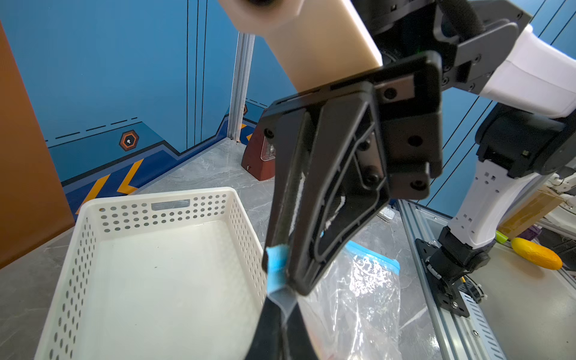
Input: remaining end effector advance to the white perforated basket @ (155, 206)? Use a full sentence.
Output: In the gripper's forward direction, the gap from the tips to the white perforated basket @ (155, 206) measures 27.6cm.
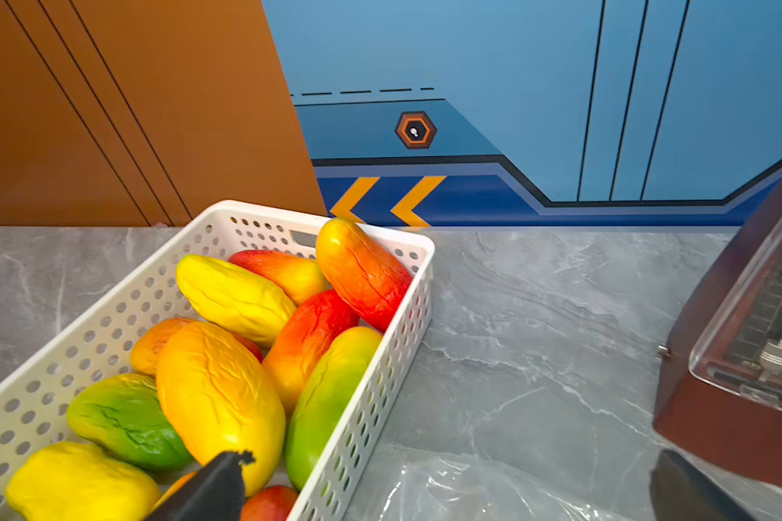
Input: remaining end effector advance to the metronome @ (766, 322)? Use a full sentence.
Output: In the gripper's forward direction, the gap from the tips to the metronome @ (766, 322) measures 13.3cm.
